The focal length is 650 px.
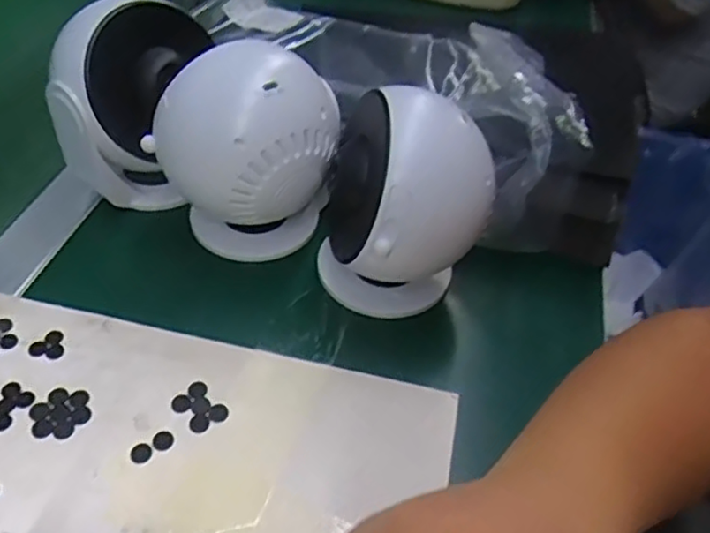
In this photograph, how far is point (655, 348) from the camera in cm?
30.6

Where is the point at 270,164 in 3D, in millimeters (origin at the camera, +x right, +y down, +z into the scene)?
(-46, -56, 355)

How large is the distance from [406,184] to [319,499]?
0.524 feet

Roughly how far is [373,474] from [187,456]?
0.305 feet

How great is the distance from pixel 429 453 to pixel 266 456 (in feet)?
0.273

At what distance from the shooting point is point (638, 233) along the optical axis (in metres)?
0.999

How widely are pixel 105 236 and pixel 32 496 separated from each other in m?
0.197

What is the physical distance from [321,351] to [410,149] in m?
0.125

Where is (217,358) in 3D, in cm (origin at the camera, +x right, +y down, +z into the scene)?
(-7.7, 5.2, 36.1)

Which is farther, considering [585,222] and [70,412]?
[585,222]

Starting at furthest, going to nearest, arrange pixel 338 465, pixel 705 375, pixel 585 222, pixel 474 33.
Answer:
pixel 474 33
pixel 585 222
pixel 338 465
pixel 705 375

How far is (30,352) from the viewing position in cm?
35.9

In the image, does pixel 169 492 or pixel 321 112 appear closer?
pixel 169 492

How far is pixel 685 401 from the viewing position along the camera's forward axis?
28.0cm

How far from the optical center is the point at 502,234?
16.62 inches

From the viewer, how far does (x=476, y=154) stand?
0.351 meters

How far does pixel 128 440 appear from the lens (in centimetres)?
32.5

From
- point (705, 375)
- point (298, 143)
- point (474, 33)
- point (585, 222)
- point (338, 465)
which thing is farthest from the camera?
point (474, 33)

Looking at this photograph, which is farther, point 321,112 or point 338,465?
point 321,112

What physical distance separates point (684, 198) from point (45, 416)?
91.1 centimetres

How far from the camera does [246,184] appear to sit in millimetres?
360

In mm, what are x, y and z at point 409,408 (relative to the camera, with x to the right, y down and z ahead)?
(30, 77, 352)

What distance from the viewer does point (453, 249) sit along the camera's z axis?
0.366m
